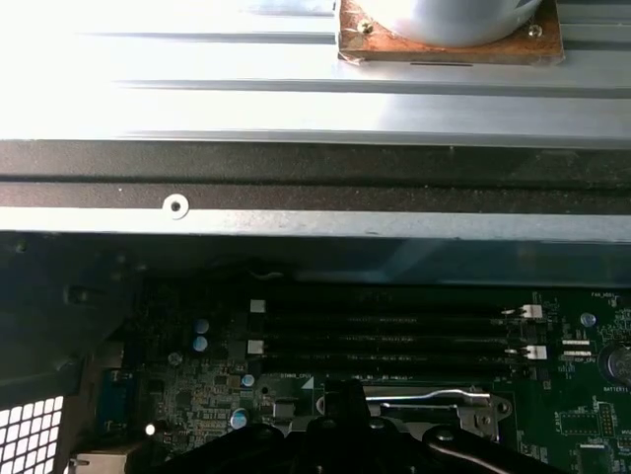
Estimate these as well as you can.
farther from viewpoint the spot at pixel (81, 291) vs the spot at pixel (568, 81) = spot at pixel (568, 81)
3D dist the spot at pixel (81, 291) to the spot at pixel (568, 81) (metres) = 0.320
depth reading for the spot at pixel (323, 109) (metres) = 0.267
